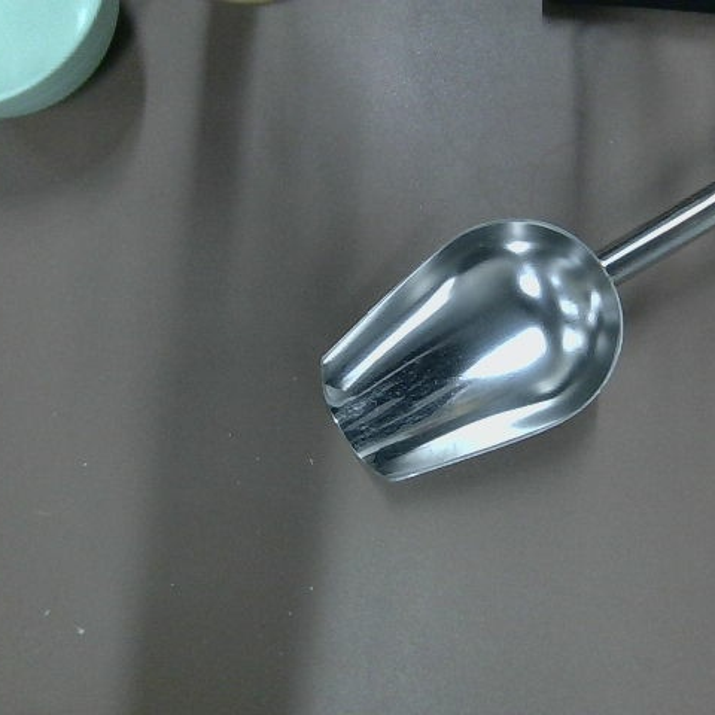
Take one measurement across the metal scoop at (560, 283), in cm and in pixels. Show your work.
Real size ≈ 7.7 cm
Edge pixels: (513, 221), (616, 358)
Size in pixels = √((616 - 513)² + (358 - 221)²) = 171 px
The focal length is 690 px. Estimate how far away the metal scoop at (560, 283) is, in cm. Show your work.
Depth = focal length × real size / size in pixels = 690 × 7.7 / 171 = 31.1 cm
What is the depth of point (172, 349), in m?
0.352
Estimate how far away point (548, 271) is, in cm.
31.6
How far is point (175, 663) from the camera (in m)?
0.343
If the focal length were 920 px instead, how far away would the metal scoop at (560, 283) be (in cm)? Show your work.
Depth = focal length × real size / size in pixels = 920 × 7.7 / 171 = 41.4 cm
